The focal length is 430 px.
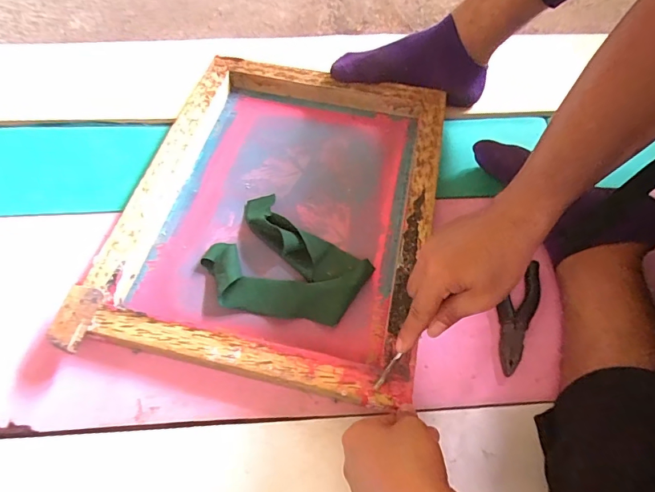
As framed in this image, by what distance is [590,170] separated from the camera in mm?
364

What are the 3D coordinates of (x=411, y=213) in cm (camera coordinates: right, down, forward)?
(10.4, -4.0, 52.7)

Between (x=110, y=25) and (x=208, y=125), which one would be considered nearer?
(x=208, y=125)

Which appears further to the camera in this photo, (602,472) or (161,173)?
(161,173)

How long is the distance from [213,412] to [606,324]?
0.408 m

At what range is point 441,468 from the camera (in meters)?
0.305

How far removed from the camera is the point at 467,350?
1.545 feet

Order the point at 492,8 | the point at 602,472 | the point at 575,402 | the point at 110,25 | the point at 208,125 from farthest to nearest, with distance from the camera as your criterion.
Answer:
the point at 110,25 > the point at 208,125 > the point at 492,8 > the point at 575,402 > the point at 602,472

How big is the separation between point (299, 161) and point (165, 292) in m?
0.256

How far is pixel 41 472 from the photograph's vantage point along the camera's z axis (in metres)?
0.412

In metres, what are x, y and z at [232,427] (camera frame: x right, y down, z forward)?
(-0.096, 0.184, 0.431)

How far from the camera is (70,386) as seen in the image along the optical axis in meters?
0.445

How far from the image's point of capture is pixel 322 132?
2.075 ft

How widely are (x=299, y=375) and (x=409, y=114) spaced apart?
414 millimetres

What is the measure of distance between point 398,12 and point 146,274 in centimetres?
64.1

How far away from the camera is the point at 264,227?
521 millimetres

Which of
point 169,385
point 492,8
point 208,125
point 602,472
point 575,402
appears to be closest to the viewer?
point 602,472

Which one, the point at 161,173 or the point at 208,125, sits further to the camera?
the point at 208,125

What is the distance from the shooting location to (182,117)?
1.964 feet

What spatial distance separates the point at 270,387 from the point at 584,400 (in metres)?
0.305

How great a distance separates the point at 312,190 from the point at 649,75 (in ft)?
1.230

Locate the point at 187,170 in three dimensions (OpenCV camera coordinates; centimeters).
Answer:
(-19.0, -10.2, 57.6)

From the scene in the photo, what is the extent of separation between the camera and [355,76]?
633 mm
